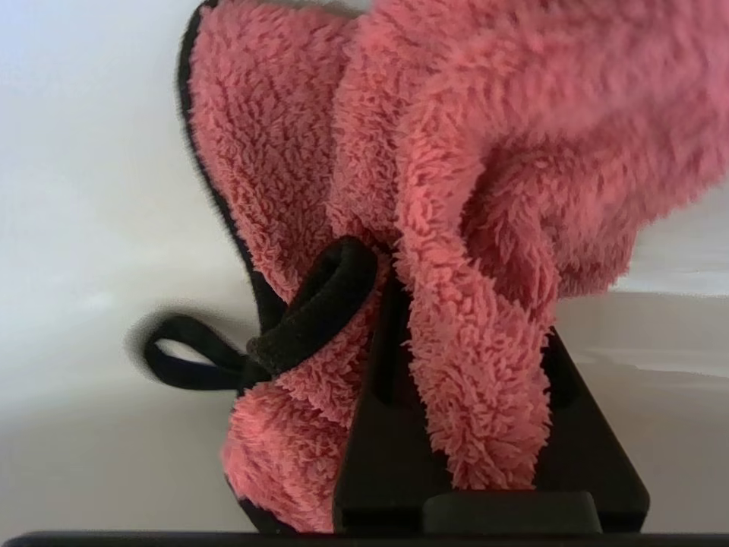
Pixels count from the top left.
Measured from the camera, the surface at (39, 64) is 13.1 cm away.
Measured from the camera, the surface at (31, 248) is 15.9 cm away.
Measured from the camera, the surface at (134, 121) is 13.3 cm away.
